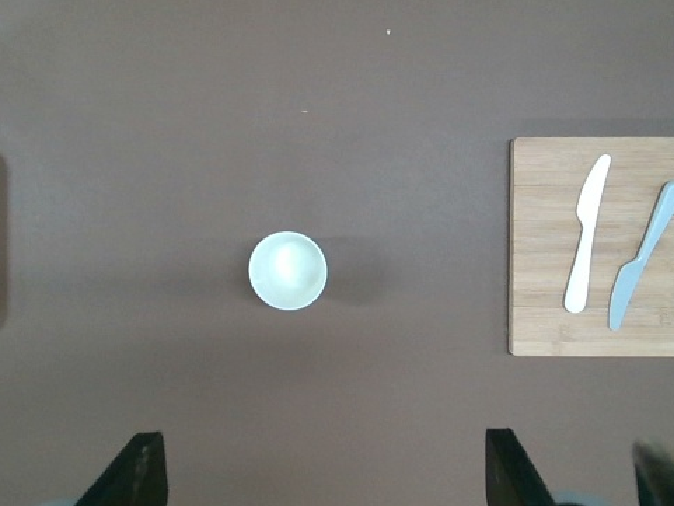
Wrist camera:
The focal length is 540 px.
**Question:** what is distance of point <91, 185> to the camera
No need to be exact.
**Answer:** around 0.62 m

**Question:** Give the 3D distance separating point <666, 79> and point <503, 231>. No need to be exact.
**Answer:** around 0.25 m

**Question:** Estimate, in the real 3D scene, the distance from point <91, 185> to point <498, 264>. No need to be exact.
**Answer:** around 0.46 m

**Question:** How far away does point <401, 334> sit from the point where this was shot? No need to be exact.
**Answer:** around 0.61 m

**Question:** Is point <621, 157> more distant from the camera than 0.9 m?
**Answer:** nope

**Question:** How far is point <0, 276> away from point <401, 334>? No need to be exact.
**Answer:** around 0.46 m

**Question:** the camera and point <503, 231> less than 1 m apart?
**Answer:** yep

